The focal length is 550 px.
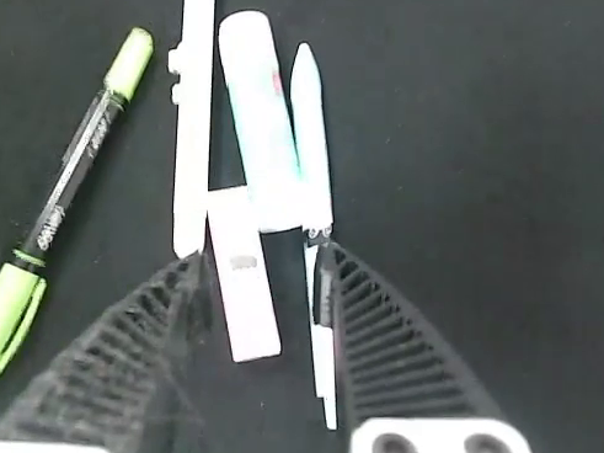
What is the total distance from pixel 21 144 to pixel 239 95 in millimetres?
88

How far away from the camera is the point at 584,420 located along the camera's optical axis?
0.737ft

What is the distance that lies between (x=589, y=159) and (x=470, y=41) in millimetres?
74

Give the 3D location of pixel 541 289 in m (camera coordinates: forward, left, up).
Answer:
(0.233, -0.098, -0.026)

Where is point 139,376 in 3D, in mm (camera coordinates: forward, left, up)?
(97, 28, -26)

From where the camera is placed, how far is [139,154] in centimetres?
21.8

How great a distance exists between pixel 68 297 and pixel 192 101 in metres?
0.086

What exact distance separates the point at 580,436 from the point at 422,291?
8.1 centimetres

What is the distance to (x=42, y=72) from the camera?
0.221 m

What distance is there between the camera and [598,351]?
231 millimetres

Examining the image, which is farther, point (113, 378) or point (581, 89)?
point (581, 89)

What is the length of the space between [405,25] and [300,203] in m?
0.103

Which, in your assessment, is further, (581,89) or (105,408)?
(581,89)

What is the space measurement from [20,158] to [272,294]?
0.367 ft

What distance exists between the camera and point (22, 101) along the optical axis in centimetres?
21.7

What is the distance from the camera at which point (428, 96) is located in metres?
0.244

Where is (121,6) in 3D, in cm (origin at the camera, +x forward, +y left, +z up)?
(23.3, 7.8, 9.5)

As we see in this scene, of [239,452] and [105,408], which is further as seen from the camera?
[239,452]

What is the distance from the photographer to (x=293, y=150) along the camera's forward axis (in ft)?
0.703

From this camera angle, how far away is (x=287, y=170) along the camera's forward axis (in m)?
0.207

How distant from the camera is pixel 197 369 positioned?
0.206m
